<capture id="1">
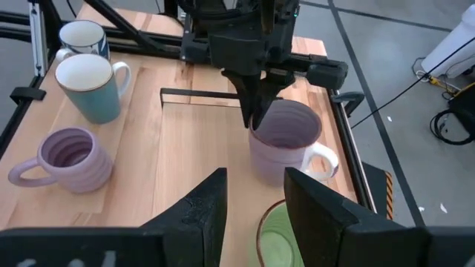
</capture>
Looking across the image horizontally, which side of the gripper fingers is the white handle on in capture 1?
right
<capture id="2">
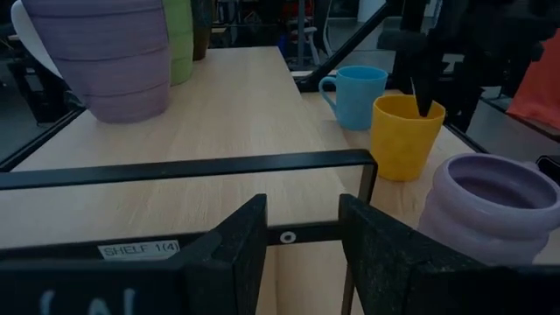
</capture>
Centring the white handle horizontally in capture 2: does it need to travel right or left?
right
